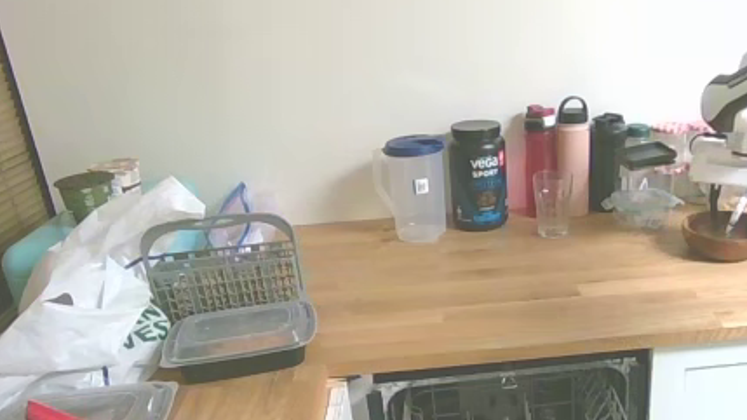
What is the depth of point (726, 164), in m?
1.323
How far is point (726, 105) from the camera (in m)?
1.130
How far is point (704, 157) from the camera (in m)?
1.331
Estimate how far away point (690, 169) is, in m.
1.350
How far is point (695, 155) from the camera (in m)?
1.336
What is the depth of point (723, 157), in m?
1.321
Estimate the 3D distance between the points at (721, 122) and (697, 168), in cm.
19.5
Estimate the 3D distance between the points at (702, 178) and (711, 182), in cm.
1.8
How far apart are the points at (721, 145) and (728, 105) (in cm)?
20.6
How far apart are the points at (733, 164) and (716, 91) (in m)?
0.213
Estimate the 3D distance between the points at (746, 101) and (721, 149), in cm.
23.7
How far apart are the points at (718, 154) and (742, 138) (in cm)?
6.1
